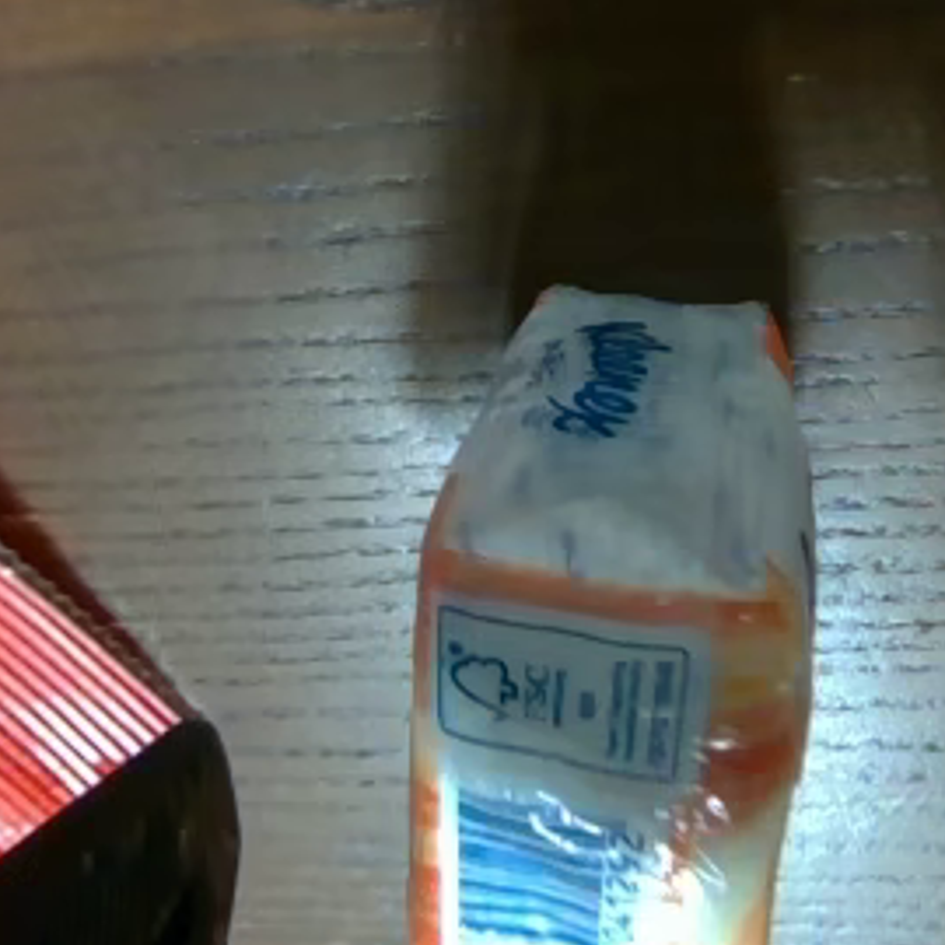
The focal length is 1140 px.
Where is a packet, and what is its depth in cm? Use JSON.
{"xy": [617, 558], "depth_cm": 7.6}
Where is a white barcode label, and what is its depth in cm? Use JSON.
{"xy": [554, 869], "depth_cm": 7.9}
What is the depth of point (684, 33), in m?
0.105
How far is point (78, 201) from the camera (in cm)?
11.9
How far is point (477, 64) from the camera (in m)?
0.108
